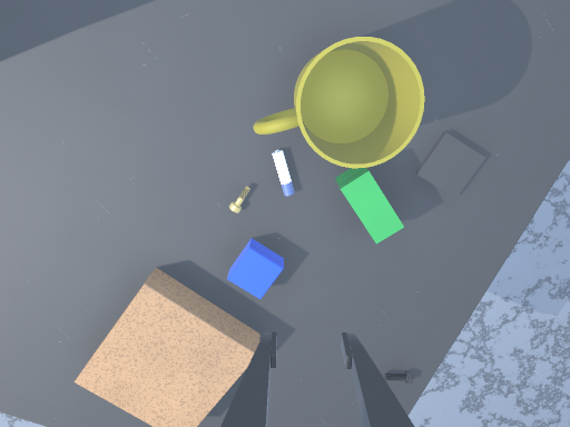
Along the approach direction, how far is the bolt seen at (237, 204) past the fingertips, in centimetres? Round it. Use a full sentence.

Counting only the direction the gripper points, the bolt seen at (237, 204) is ahead of the jaw tips by 26cm.

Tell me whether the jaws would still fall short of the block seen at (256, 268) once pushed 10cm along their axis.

Yep.

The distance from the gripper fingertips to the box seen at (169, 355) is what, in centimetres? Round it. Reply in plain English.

Straight-line range from the fingertips to the box seen at (169, 355): 31cm.

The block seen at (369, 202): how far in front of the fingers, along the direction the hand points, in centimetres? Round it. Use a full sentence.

The fingertips would draw level with the block seen at (369, 202) after a forward move of 22cm.

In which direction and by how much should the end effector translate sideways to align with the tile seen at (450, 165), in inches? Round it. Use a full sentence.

I need to move sideways to line up with the tile seen at (450, 165), and the move is 6in to the right.

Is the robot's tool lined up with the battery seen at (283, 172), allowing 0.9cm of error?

Nope.

